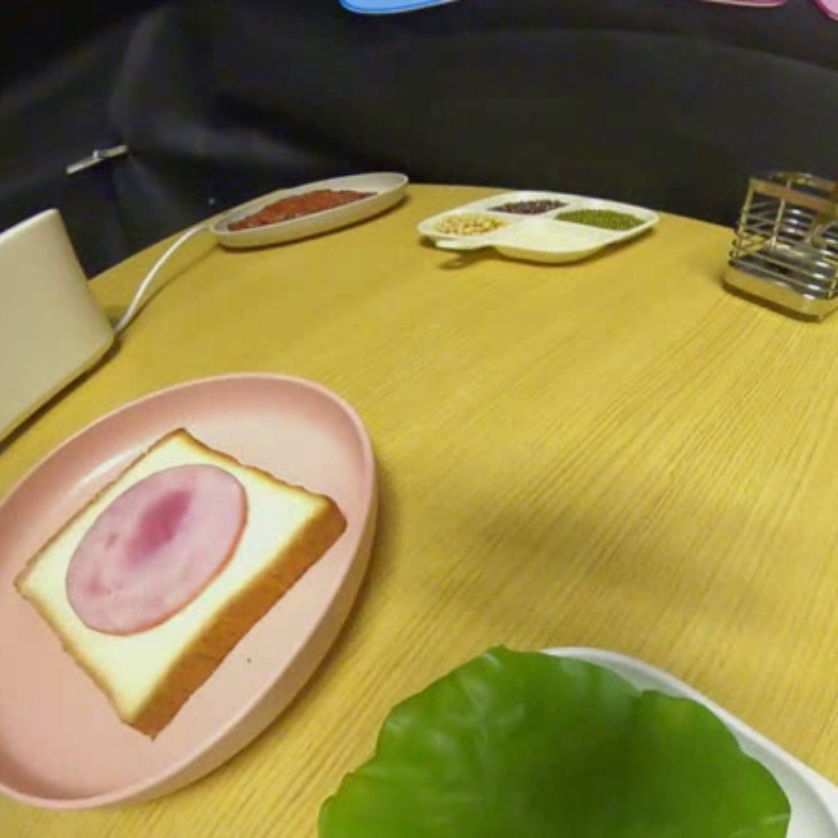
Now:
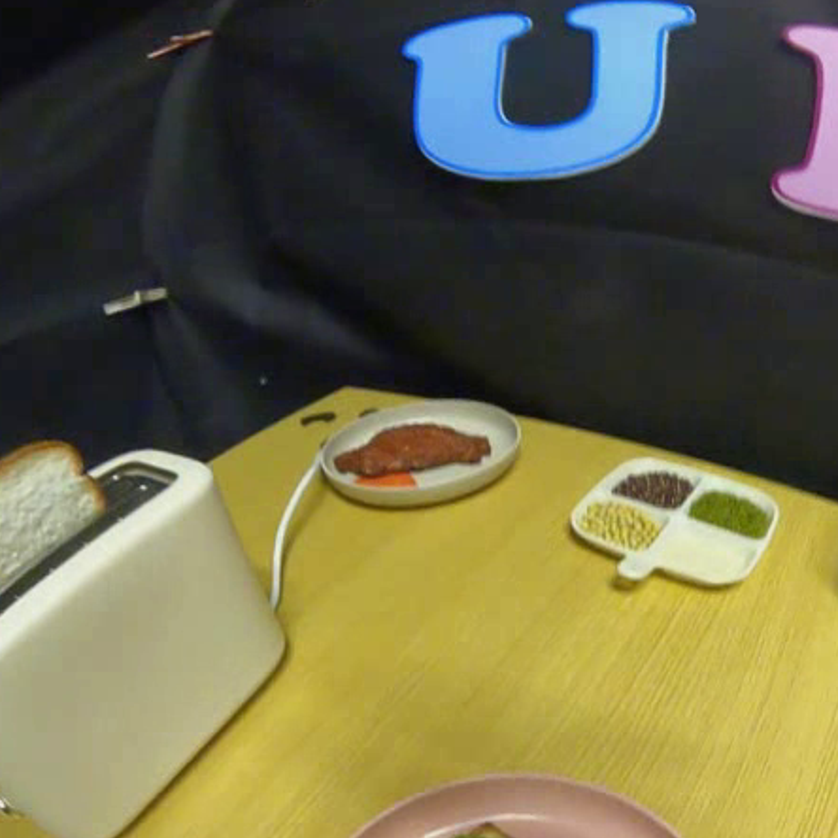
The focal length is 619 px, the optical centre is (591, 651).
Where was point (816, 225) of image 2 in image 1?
[705, 10]
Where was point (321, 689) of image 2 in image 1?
[129, 385]
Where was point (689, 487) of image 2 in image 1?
[561, 206]
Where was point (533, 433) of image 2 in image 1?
[424, 189]
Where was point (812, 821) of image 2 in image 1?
[582, 457]
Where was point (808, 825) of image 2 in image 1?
[575, 460]
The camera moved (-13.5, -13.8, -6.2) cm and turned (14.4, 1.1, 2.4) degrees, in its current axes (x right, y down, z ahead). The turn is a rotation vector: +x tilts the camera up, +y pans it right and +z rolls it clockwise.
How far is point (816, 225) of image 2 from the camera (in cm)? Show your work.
In image 1: (705, 10)
Lens distortion: too large to triangulate
Estimated depth ≈ 40.5 cm
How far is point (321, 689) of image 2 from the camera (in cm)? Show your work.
In image 1: (129, 385)
Lens distortion: too large to triangulate
Estimated depth ≈ 37.4 cm
